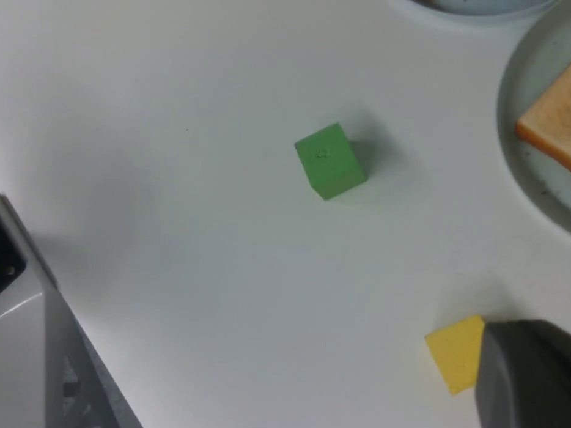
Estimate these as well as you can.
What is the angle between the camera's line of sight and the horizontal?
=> 66°
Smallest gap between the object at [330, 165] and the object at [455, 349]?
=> 114 millimetres
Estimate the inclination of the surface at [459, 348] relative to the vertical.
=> 84°
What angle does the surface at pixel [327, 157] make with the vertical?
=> 88°
